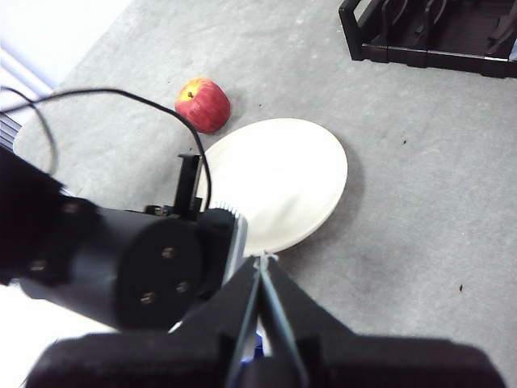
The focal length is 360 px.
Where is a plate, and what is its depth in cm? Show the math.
Position in the image: (279, 170)
Endpoints: (232, 207), (338, 141)
Size in pixels = √((338 - 232)² + (207 - 141)²) = 125 px
Physical size ≈ 15.3 cm
Depth = focal length × physical size / size in pixels = 360 × 15.3 / 125 = 44.1 cm
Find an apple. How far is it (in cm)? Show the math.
Position in the image: (202, 103)
Endpoints: (183, 85), (224, 123)
Size in pixels = √((224 - 183)² + (123 - 85)²) = 56 px
Physical size ≈ 7.5 cm
Depth = focal length × physical size / size in pixels = 360 × 7.5 / 56 = 48.2 cm
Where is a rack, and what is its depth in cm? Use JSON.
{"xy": [465, 35], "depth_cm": 43.1}
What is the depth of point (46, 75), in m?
1.403
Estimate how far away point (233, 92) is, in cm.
56.5
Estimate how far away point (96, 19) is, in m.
1.367
